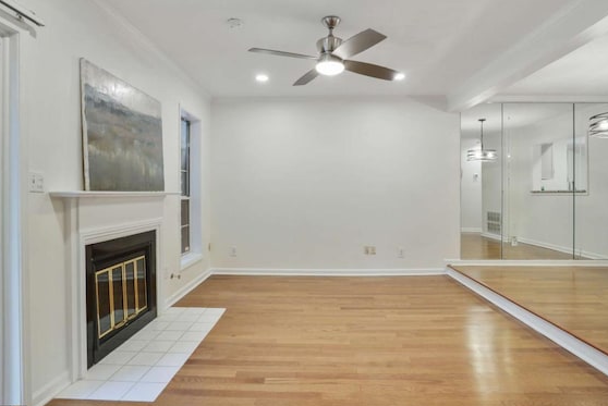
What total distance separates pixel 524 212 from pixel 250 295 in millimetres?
4869

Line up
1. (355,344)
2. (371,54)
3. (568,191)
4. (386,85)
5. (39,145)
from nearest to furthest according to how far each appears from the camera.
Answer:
(39,145)
(355,344)
(371,54)
(386,85)
(568,191)

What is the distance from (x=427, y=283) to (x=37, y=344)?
414cm

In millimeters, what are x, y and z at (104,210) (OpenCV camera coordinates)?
(-1496, 55, 2363)

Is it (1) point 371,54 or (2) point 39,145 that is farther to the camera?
(1) point 371,54

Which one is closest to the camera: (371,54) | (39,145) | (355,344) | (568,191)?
(39,145)

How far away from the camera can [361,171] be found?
483 cm

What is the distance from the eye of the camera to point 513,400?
6.43ft

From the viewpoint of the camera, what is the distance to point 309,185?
486cm

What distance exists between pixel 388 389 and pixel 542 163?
17.2 ft

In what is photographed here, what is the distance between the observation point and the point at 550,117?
511 centimetres

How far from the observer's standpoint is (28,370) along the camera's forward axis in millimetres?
1779

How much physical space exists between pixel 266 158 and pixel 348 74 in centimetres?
177

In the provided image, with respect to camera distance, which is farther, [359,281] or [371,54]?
[359,281]

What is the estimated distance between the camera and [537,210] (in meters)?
5.43

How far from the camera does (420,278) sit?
465 cm

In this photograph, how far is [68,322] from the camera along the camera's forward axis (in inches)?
81.6

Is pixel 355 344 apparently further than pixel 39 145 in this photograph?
Yes

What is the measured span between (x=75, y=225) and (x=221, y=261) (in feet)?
9.70

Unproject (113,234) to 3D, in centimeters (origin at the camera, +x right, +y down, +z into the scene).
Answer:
(-148, 24, 247)

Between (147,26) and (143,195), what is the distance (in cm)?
149

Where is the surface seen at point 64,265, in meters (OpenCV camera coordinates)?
(-1.54, 0.40, 2.04)

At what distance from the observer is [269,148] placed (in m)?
4.87
